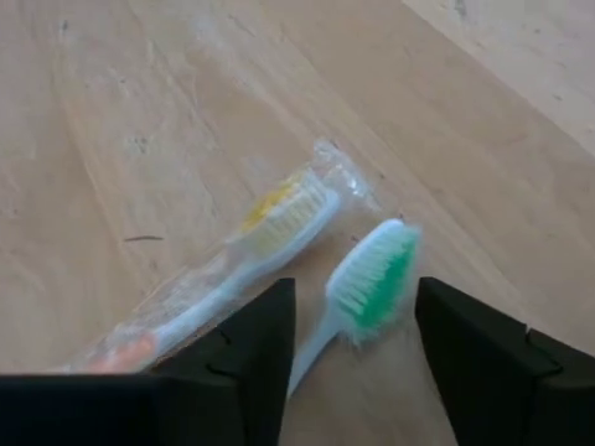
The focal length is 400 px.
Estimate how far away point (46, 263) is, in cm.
11.6
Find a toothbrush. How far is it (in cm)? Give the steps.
Pixel: (356, 296)
Opposite edges: (326, 298), (382, 326)
Apparent size = √((382 − 326)² + (326 − 298)²) = 63 px
Real size ≈ 1.4 cm
Distance from the camera = focal length × real size ÷ apparent size = 400 × 1.4 ÷ 63 = 8.9 cm
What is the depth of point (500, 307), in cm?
9.2
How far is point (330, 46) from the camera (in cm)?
13.3
